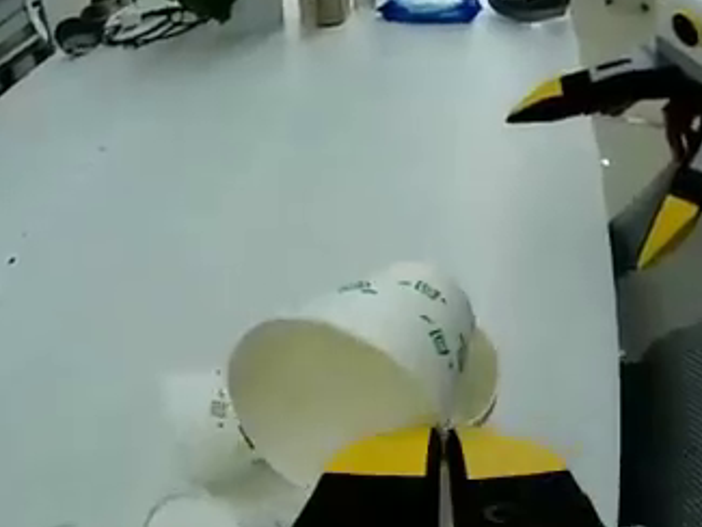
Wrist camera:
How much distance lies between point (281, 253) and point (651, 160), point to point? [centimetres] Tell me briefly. About 189.5 cm, straight-line.
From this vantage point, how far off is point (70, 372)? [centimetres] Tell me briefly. Looks like 32.0 cm.
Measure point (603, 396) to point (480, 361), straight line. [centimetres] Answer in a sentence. They're about 13.6 cm apart.
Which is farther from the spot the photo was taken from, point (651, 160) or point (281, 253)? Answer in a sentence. Point (651, 160), it's more distant.
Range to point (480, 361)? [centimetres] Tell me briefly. 19.2 cm from the camera.
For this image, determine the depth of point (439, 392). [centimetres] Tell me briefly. Close to 11.9 cm.
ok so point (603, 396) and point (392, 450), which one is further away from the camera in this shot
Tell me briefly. Point (603, 396), by depth.
